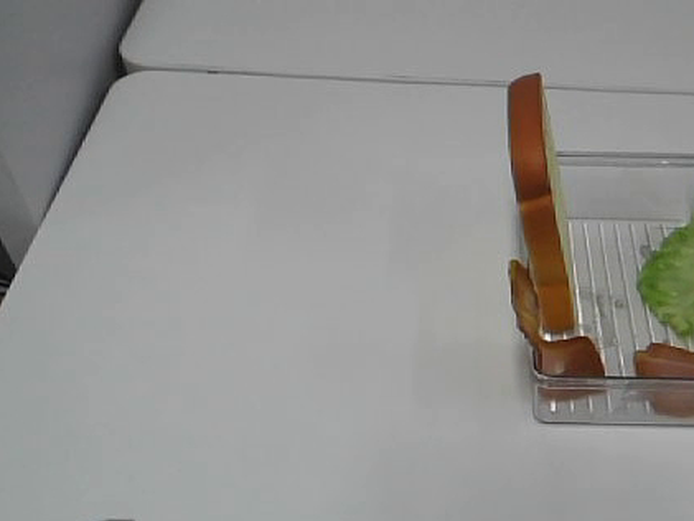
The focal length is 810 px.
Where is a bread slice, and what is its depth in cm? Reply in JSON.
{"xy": [534, 172], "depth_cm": 42.4}
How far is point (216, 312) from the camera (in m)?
0.507
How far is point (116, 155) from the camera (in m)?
0.596
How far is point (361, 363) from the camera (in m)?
0.488
